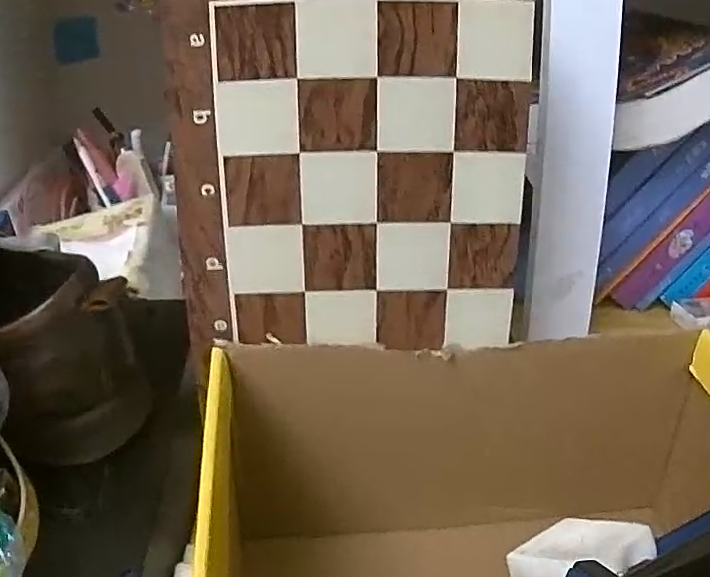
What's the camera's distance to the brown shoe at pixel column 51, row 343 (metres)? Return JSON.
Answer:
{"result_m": 0.320}
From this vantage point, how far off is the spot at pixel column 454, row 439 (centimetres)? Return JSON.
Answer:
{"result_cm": 35.1}
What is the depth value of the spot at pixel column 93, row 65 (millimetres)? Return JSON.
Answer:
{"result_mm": 668}
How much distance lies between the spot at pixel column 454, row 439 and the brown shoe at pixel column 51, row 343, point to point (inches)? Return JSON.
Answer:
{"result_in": 7.7}
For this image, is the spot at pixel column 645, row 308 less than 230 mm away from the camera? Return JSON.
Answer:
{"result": false}
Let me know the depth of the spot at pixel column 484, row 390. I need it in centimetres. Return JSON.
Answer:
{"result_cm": 34.1}
